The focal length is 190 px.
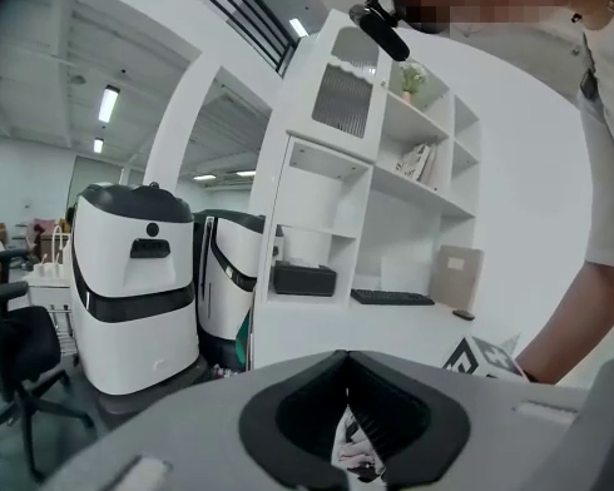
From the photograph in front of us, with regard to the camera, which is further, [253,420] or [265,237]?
[265,237]

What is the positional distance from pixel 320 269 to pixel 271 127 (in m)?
1.869

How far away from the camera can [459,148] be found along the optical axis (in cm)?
70.6

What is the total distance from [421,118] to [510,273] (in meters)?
0.807

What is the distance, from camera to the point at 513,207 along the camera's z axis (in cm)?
56.7

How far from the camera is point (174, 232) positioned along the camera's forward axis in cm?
75.1

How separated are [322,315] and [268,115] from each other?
7.943 feet

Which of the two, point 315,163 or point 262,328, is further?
point 315,163

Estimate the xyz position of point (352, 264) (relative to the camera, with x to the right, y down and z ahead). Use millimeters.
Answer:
(149, 63, 603)

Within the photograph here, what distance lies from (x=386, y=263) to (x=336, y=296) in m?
0.390

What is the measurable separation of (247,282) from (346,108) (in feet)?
3.417

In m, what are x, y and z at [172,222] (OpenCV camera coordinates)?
(-0.566, -0.102, 0.736)

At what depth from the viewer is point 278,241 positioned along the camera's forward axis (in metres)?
1.427

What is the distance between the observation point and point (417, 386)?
0.054m

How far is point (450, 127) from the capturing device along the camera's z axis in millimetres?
666

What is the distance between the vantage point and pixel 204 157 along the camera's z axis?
14.190 feet

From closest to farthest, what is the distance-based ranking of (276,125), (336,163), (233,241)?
(336,163)
(233,241)
(276,125)

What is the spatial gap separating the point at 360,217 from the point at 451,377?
56.7 cm

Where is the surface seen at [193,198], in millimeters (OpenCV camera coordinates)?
(-3710, -1545, 5870)

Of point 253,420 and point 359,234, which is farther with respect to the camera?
point 359,234

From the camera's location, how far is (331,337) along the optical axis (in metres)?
0.408

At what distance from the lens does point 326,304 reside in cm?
60.6

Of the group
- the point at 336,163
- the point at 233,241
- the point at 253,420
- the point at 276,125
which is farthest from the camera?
the point at 276,125
